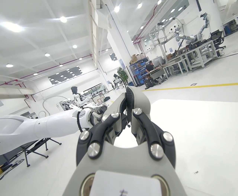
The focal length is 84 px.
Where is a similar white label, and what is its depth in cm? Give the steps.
Location: (126, 184)
Endpoints: (92, 183), (160, 183)
Span in pixels = 160 - 92 = 68 px
Physical span ≈ 3.6 cm
Depth = focal length · physical span / span in pixels = 84 · 3.6 / 68 = 4.4 cm
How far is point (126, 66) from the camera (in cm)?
441.8
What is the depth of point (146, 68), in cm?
428.2
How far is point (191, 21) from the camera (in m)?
4.289
